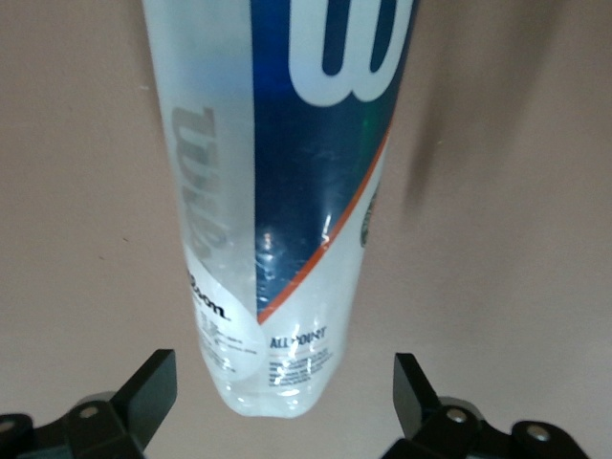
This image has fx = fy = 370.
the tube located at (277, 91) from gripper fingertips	4.9 inches
